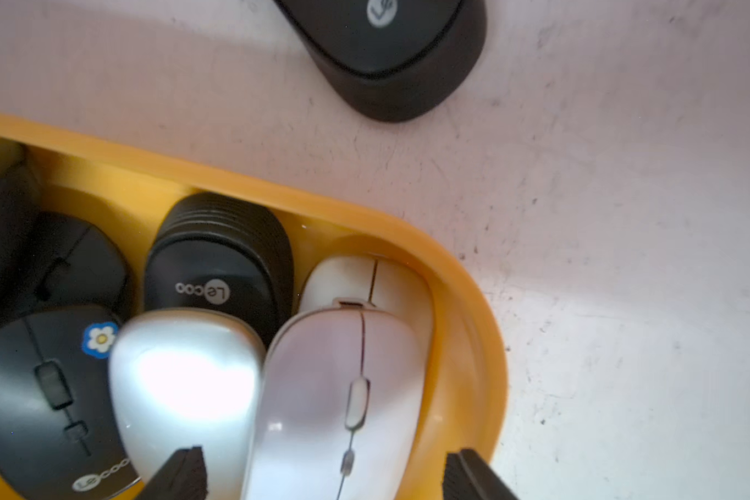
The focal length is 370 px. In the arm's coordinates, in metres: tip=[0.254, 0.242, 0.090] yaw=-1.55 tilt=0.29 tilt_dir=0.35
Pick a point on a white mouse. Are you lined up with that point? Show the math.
White mouse: at (336, 416)
Spot straight below the gripper: (345, 405)
Gap right in the picture ≈ -0.003 m
Gap up in the picture ≈ -0.004 m
Picture right, in the arm's axes = (cos(yaw), sin(yaw)) = (cos(-1.55), sin(-1.55)) = (0.021, -1.000)
Picture up, in the arm's axes = (-sin(yaw), cos(yaw)) = (1.000, 0.021)
Move = gap right * picture right + gap up * picture up = -0.003 * (0.021, -1.000) + (-0.004) * (1.000, 0.021) = (-0.004, 0.003) m
New position = tip + move = (0.254, 0.242) + (-0.004, 0.003) = (0.250, 0.245) m
Length of the move = sqrt((-0.004)^2 + 0.003^2) = 0.005 m
Lined up (within 0.02 m)? 0.005 < 0.02, so yes
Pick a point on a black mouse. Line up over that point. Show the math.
Black mouse: at (28, 379)
Spot straight below the gripper: (345, 405)
Gap right in the picture ≈ -0.115 m
Gap up in the picture ≈ 0.002 m
Picture right, in the arm's axes = (cos(yaw), sin(yaw)) = (cos(-1.55), sin(-1.55)) = (0.021, -1.000)
Picture up, in the arm's axes = (-sin(yaw), cos(yaw)) = (1.000, 0.021)
Move = gap right * picture right + gap up * picture up = -0.115 * (0.021, -1.000) + 0.002 * (1.000, 0.021) = (0.000, 0.115) m
New position = tip + move = (0.254, 0.242) + (0.000, 0.115) = (0.254, 0.357) m
Length of the move = sqrt(0.000^2 + 0.115^2) = 0.115 m
Lined up to begin with (within 0.02 m)? 0.115 >= 0.02, so no
